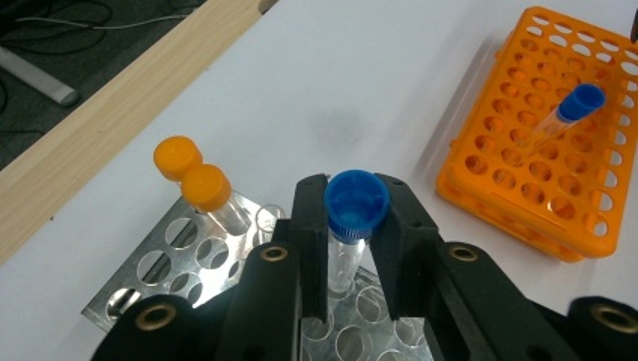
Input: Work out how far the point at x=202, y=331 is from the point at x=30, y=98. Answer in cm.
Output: approx. 150.6 centimeters
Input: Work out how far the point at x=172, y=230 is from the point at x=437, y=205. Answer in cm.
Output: approx. 21.2 centimeters
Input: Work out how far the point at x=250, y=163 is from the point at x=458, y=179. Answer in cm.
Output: approx. 17.7 centimeters
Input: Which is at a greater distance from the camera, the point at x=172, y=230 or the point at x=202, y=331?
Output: the point at x=172, y=230
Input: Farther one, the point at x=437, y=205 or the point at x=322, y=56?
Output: the point at x=322, y=56
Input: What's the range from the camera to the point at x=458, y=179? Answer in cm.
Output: approx. 24.6 centimeters
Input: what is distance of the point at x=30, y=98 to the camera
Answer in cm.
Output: approx. 114.5 centimeters
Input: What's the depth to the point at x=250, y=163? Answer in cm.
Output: approx. 29.9 centimeters
